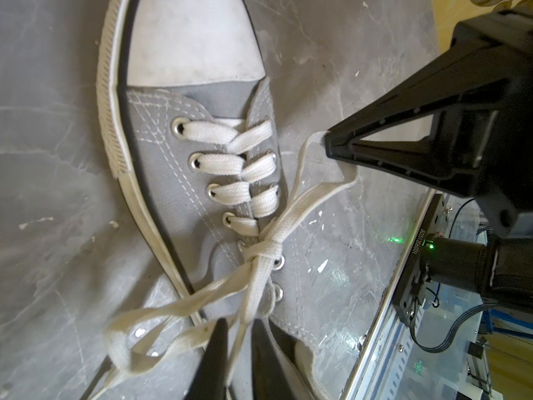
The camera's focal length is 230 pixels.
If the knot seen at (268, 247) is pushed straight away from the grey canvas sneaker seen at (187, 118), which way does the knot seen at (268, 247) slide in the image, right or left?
right
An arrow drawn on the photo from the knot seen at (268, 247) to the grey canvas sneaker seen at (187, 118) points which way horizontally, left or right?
left
